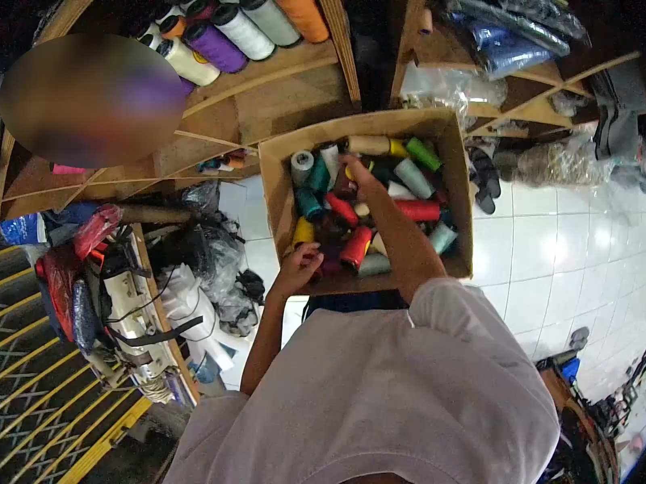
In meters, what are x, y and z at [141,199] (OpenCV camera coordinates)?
(-0.922, -0.233, 1.014)

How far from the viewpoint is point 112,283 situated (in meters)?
0.68

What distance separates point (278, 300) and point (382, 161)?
0.42 meters

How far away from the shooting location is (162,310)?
83.3 cm

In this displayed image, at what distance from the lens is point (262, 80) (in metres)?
0.30

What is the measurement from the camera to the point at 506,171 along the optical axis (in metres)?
0.95

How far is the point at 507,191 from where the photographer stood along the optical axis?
1098mm

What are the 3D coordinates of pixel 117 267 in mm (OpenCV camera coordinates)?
(-769, 85, 697)

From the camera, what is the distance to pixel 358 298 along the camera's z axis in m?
0.56

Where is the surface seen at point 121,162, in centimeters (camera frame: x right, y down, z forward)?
(-73.5, -30.5, 65.8)

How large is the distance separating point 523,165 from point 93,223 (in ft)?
5.87

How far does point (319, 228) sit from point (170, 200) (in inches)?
37.55

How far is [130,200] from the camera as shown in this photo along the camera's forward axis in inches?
38.38

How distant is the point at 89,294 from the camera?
60.9cm

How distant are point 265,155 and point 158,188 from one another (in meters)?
0.89

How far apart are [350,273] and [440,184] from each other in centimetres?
31.3

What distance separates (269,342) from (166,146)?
0.72m

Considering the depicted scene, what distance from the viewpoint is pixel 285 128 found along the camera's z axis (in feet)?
2.10
